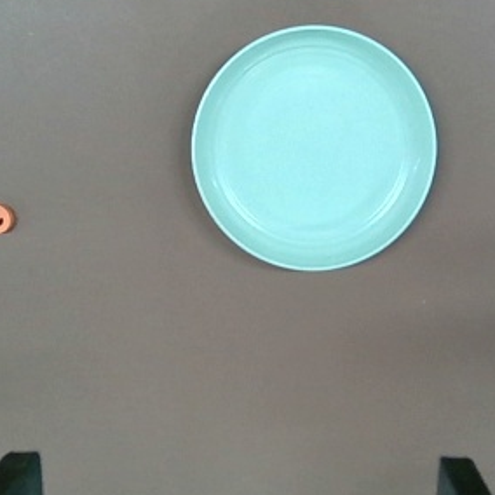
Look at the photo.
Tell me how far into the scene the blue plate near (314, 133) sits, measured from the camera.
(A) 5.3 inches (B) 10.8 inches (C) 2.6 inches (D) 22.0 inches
D
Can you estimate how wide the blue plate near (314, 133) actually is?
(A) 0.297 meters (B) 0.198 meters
B
